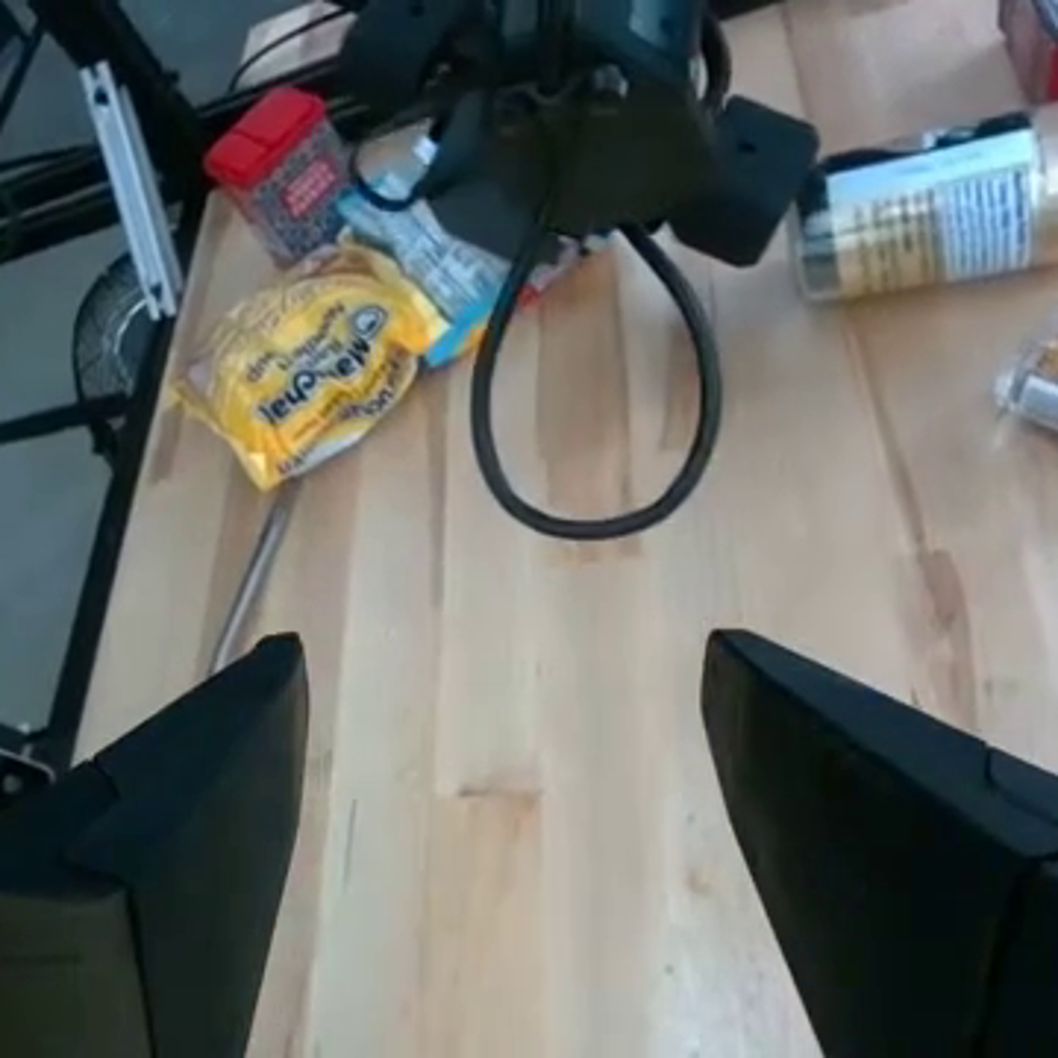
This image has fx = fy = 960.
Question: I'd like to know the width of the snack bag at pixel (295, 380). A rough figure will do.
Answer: Close to 0.12 metres.

